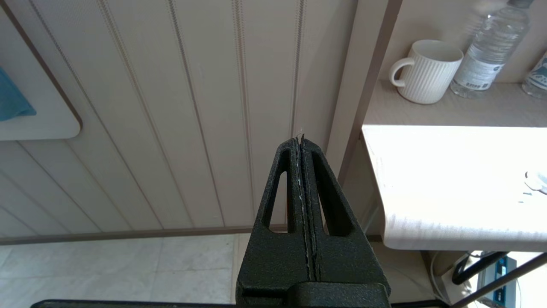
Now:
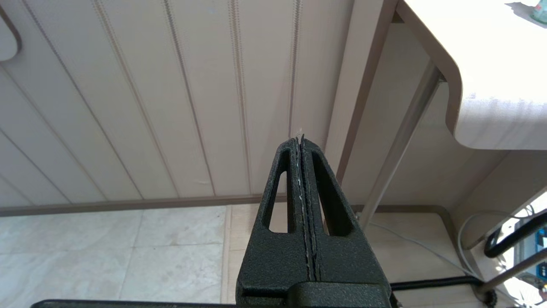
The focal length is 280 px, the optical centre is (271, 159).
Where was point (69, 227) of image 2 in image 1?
[101, 253]
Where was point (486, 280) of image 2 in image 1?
[452, 304]
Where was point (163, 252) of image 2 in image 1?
[181, 276]
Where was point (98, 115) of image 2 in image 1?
[133, 170]
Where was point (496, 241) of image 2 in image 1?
[463, 269]
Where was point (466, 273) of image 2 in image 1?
[436, 297]
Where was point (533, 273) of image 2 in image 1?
[490, 298]
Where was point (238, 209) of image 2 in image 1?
[244, 238]
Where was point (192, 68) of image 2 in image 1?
[211, 139]
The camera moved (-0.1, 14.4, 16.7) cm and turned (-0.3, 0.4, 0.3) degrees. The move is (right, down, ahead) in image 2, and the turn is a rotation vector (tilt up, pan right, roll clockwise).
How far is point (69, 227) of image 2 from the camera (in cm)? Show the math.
Same point in image 1: (101, 253)
Lens distortion: small
With the camera's turn undone = (101, 253) rotated by (0.3, -0.4, -0.3) degrees = (99, 253)
Parallax in x = 99 − 69 = 30 px
Pixels from centre = 99 − 271 = -172 px
Depth = (focal length × move right − pixels from centre × move ahead) ÷ parallax = (280 × (-0.1) − (-172) × 16.7) ÷ 30 = (-28 − (-2872.4)) ÷ 30 = 2844.4 ÷ 30 = 94.8 cm
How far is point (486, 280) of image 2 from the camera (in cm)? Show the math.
Same point in image 1: (452, 304)
Lens distortion: small
With the camera's turn undone = (452, 304) rotated by (0.3, -0.4, -0.3) degrees = (450, 301)
Parallax in x = 450 − 486 = -36 px
Pixels from centre = 450 − 271 = 179 px
Depth = (focal length × move right − pixels from centre × move ahead) ÷ parallax = (280 × (-0.1) − 179 × 16.7) ÷ (-36) = (-28 − 2989.3) ÷ (-36) = -3017.3 ÷ (-36) = 83.8 cm
